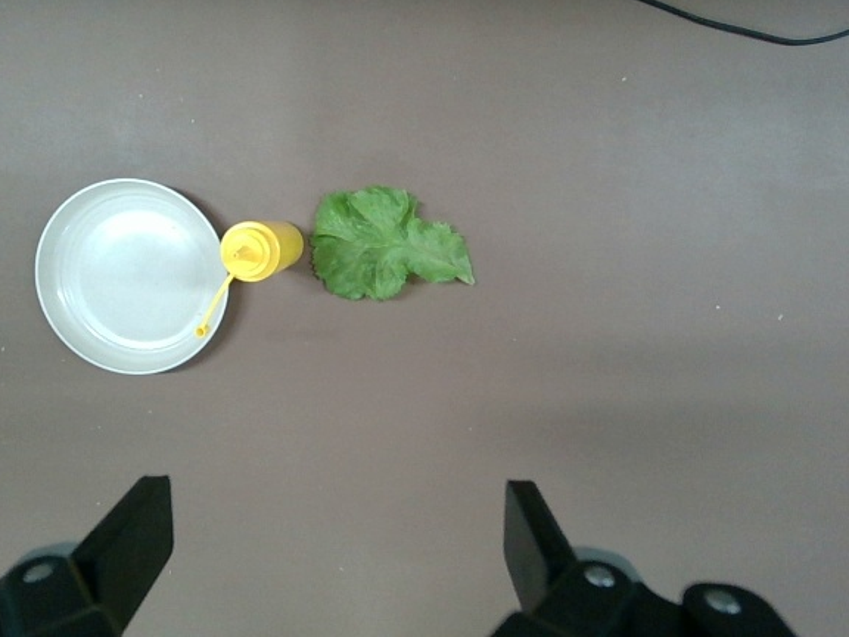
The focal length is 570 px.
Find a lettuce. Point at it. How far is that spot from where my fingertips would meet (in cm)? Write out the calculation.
Where the fingertips would meet: at (343, 493), depth ~ 16.4 cm
Lettuce: at (386, 242), depth ~ 56.0 cm
Ahead = object depth - fingertip depth = 56.0 - 16.4 = 39.6 cm
Right of the fingertips ~ 1.7 cm
Down from the fingertips ~ -10.2 cm
Distance = sqrt(ahead**2 + right**2 + down**2) = sqrt(39.6**2 + 1.7**2 + (-10.2)**2) = 40.9 cm
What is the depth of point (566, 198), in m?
0.567
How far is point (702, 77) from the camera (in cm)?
55.0
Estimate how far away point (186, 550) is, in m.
0.632
